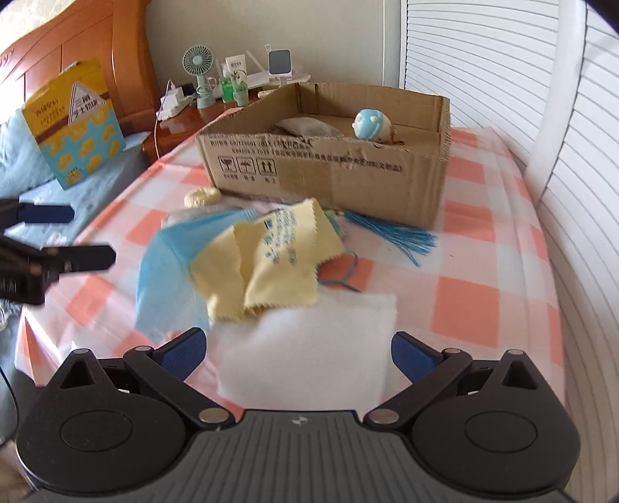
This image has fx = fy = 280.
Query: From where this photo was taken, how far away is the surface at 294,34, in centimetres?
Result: Roughly 75.7 centimetres.
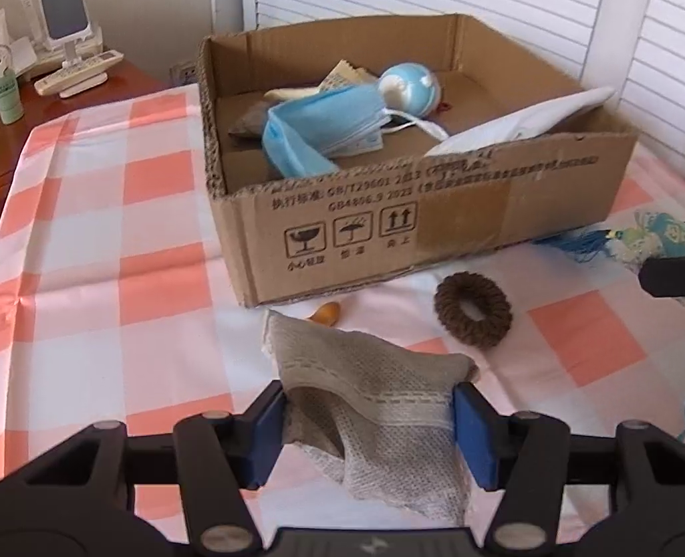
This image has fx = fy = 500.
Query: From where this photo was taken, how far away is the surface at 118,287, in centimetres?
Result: Roughly 27.6 centimetres.
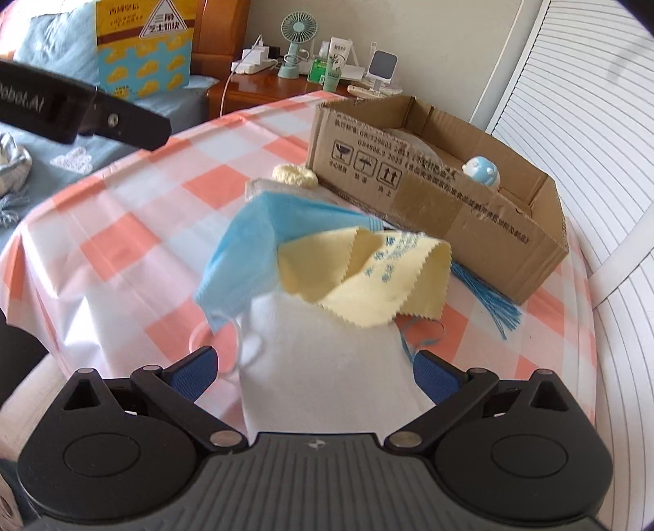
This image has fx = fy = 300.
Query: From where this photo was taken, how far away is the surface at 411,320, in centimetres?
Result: Roughly 21.0 centimetres.
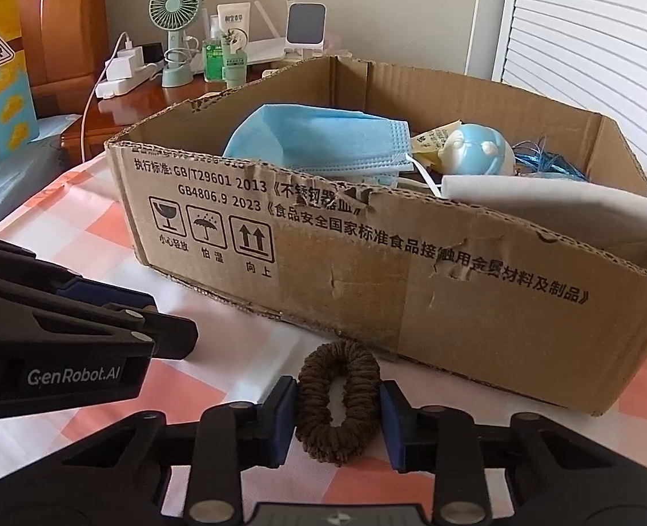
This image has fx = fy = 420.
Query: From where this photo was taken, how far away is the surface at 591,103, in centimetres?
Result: Roughly 50.5 centimetres.
